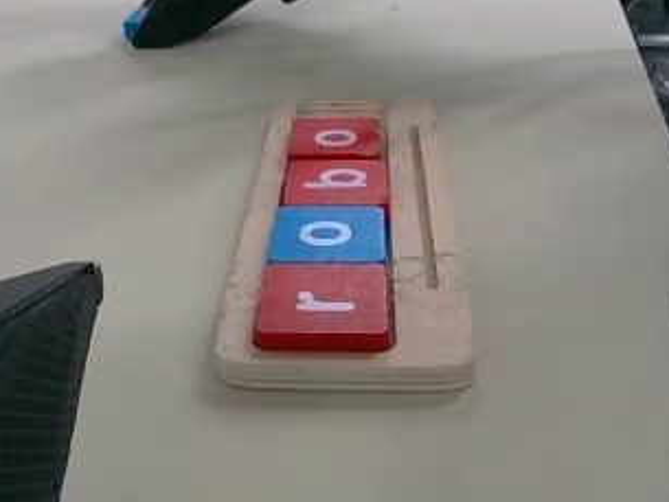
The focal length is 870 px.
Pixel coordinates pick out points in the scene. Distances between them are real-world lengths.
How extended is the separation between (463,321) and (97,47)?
0.937 feet

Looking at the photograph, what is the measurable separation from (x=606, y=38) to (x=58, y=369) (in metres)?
0.387

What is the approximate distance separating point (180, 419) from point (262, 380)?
2.1cm

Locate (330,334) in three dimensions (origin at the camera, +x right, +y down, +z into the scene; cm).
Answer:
(-0.1, 1.9, 19.4)

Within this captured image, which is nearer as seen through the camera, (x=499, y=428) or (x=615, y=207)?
(x=499, y=428)

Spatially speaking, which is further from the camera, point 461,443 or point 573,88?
point 573,88

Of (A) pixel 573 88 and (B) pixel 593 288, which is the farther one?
(A) pixel 573 88

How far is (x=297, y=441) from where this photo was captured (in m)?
0.189

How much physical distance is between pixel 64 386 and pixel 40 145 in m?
0.254

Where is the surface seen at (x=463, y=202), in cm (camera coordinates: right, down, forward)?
(4.2, -1.6, 28.1)

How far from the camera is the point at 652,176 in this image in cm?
29.4

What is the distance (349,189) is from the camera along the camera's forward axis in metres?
0.257

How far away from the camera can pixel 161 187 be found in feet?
0.960

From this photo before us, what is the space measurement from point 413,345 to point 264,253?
0.053 m

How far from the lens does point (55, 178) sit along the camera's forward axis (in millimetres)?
299

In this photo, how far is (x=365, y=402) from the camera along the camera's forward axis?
0.658 feet

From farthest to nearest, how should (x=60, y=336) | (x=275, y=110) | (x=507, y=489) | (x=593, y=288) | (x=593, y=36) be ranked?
(x=593, y=36) > (x=275, y=110) > (x=593, y=288) > (x=507, y=489) > (x=60, y=336)

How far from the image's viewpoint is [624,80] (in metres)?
0.373

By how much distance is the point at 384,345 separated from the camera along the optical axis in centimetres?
19.6

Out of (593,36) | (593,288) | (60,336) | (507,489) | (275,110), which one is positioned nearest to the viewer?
(60,336)

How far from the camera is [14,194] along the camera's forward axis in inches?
11.44

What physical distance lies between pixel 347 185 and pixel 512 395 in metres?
0.088

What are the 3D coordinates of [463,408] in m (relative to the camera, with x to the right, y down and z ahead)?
(0.029, 0.036, 0.197)
